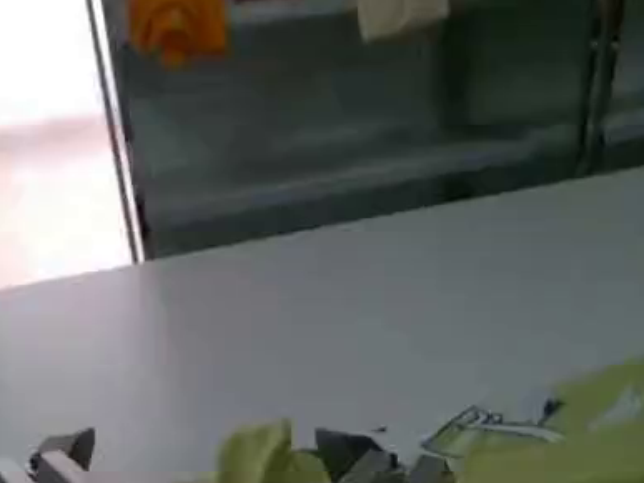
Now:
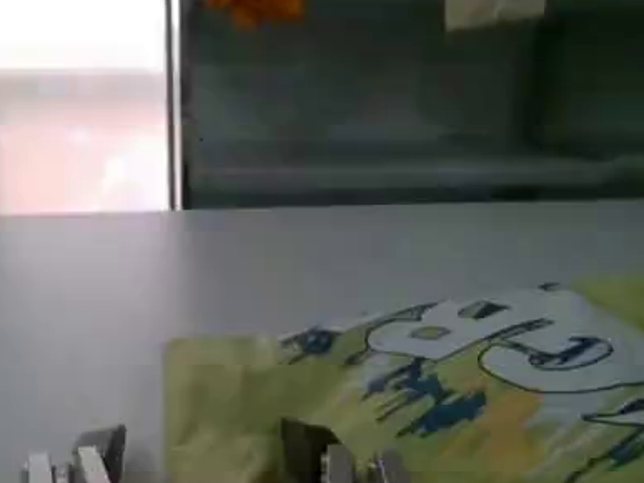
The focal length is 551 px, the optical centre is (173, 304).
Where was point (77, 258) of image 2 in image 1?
[58, 333]
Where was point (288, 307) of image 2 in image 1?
[270, 355]
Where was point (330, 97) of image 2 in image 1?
[266, 114]
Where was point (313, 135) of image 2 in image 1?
[256, 152]
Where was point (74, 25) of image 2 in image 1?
[6, 80]
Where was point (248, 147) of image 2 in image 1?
[196, 174]
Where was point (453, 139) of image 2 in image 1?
[387, 136]
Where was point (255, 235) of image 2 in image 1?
[223, 279]
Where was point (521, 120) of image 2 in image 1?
[447, 109]
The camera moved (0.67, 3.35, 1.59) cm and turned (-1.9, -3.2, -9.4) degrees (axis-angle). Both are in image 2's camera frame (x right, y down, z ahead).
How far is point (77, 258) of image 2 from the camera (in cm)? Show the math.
Same point in image 1: (58, 333)
Lens distortion: small
Corrected for the turn = (58, 333) rotated by (1.9, 3.2, 9.4) degrees = (88, 298)
Parallax in y = 298 − 258 = 40 px
Pixels from centre = 298 − 304 = -6 px
Depth = (focal length × move down − pixels from centre × move ahead) / parallax = (551 × 3.35 − (-6) × 1.59) / 40 = (1845.85 − (-9.54)) / 40 = 1855.39 / 40 = 46.4 cm
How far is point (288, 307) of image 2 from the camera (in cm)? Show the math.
Same point in image 1: (270, 355)
Lens distortion: small
Corrected for the turn = (270, 355) rotated by (1.9, 3.2, 9.4) degrees = (293, 355)
Parallax in y = 355 − 307 = 48 px
Pixels from centre = 355 − 304 = 51 px
Depth = (focal length × move down − pixels from centre × move ahead) / parallax = (551 × 3.35 − 51 × 1.59) / 48 = (1845.85 − 81.09) / 48 = 1764.76 / 48 = 36.8 cm
